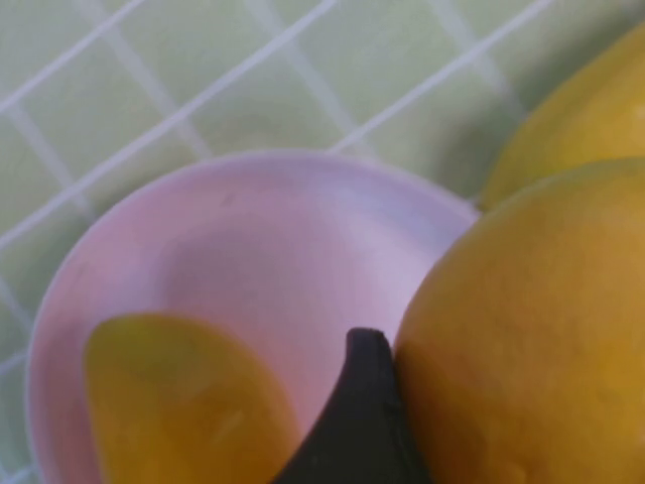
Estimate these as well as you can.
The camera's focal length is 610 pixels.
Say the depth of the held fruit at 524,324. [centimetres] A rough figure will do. 8 centimeters
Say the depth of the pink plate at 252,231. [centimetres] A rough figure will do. 22 centimeters
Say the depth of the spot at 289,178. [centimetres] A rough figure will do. 21 centimeters
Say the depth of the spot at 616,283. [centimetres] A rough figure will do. 8 centimeters
